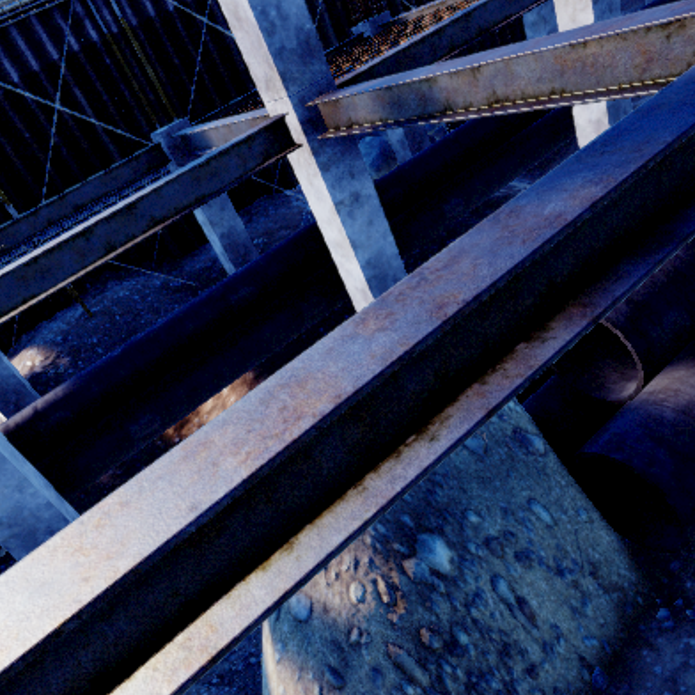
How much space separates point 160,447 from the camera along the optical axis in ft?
33.1

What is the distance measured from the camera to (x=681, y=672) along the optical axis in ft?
12.8

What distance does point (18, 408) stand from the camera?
9.93m

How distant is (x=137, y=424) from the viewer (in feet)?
26.7

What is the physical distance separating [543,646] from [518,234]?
332 cm

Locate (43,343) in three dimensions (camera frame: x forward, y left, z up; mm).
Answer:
(12708, 6887, 75)

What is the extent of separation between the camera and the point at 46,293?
217 inches

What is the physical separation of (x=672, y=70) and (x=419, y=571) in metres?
3.32

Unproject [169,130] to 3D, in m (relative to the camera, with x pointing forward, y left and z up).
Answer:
(10.32, 3.20, 3.86)

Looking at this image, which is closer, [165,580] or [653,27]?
[165,580]

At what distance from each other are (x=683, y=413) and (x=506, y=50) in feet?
9.71

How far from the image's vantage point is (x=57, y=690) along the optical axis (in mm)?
1293

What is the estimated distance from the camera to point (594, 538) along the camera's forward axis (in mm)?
4339

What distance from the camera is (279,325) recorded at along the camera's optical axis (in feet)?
29.7

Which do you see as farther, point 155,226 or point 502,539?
point 155,226

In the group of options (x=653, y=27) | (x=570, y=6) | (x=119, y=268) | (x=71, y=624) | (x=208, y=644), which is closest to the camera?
(x=71, y=624)

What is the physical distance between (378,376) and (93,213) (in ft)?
42.0

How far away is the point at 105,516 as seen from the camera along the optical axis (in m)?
1.36

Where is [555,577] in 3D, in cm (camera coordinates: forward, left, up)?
(405, -150, -167)

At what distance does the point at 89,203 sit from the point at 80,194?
0.64 ft

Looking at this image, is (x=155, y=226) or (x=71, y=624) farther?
(x=155, y=226)

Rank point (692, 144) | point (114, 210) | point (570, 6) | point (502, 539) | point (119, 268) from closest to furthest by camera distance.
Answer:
point (692, 144)
point (502, 539)
point (114, 210)
point (570, 6)
point (119, 268)

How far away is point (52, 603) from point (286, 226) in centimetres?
1380
